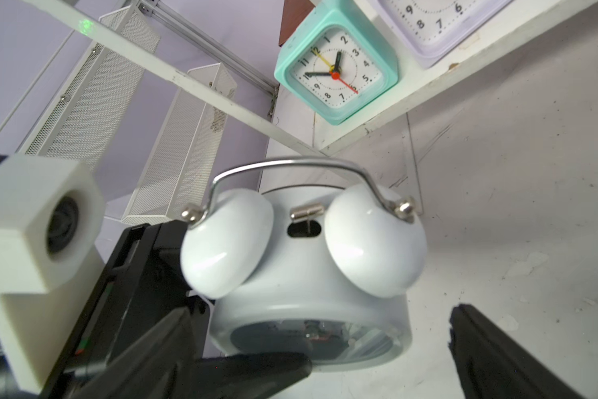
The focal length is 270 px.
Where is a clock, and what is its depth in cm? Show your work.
Location: (336, 63)
Edges: (296, 94), (374, 26)
Size in pixels = sqrt((374 - 296)**2 + (94 - 26)**2) = 103 px
Actual size ~ 6.3 cm
Distance = focal length * actual size / size in pixels = 270 * 6.3 / 103 = 16.5 cm
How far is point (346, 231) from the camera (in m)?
0.083
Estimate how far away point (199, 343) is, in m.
0.166
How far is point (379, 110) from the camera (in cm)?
18.1
